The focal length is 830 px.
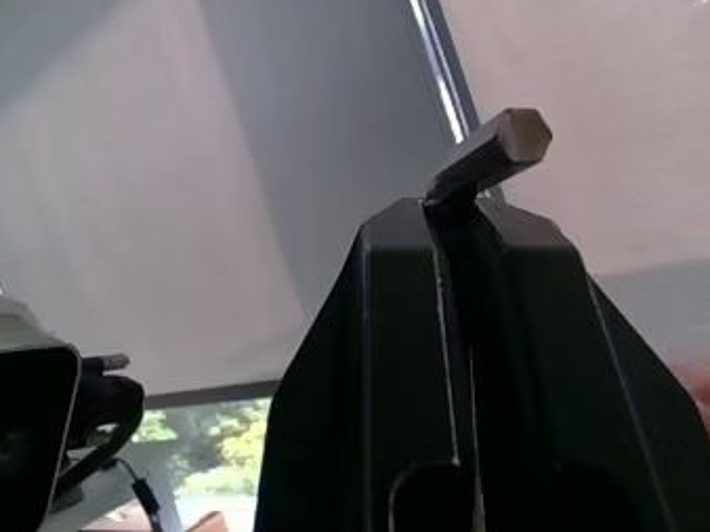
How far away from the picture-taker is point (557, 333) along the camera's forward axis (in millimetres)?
70

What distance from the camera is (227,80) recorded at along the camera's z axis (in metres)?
1.113

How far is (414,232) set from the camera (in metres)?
0.085

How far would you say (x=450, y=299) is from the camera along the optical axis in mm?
75

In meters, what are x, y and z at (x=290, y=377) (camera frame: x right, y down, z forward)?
(-0.006, 0.010, 0.074)

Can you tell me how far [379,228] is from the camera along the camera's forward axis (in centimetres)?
8.7

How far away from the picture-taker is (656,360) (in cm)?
7.1

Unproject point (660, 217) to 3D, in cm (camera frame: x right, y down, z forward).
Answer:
(31.8, -5.1, 87.1)

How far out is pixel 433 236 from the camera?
0.085 m

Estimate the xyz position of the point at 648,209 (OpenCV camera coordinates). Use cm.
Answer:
(30.7, -6.0, 87.5)

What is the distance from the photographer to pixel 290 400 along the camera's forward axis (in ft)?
0.233

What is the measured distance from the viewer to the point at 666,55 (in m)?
0.810
